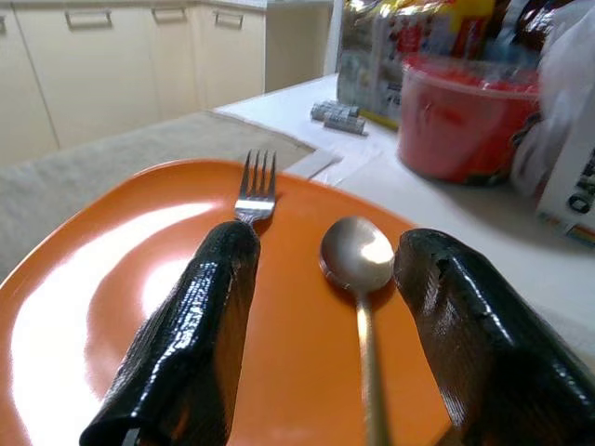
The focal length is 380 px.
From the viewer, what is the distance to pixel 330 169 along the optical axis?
1.054 ft

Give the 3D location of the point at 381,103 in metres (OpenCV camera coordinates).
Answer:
(0.094, -0.128, 0.413)

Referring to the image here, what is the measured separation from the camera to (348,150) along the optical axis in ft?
1.18

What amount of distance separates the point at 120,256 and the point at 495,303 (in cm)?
19.4

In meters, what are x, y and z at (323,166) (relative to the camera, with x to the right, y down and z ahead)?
(0.024, -0.045, 0.324)

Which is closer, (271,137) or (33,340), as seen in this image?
(33,340)

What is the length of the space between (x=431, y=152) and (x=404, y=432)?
0.758ft

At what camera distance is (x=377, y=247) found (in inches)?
8.29

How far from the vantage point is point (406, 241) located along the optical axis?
0.10 m

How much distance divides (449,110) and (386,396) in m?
0.22

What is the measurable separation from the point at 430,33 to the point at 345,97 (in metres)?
0.13

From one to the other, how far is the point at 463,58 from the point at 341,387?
34.3 centimetres

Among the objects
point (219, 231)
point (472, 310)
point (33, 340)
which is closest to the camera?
point (472, 310)

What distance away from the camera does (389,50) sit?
0.38 meters

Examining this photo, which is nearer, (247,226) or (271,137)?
(247,226)

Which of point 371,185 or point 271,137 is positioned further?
point 271,137

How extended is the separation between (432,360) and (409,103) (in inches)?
10.61

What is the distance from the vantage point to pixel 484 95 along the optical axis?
0.853ft

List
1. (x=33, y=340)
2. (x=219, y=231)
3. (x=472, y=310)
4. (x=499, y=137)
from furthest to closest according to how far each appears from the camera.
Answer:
(x=499, y=137) → (x=33, y=340) → (x=219, y=231) → (x=472, y=310)

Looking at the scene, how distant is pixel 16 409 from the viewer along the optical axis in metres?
0.13

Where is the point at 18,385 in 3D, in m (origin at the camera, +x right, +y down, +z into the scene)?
(-0.104, 0.062, 0.141)

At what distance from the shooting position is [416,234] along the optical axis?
9.3 cm

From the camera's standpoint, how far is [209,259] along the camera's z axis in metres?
0.07
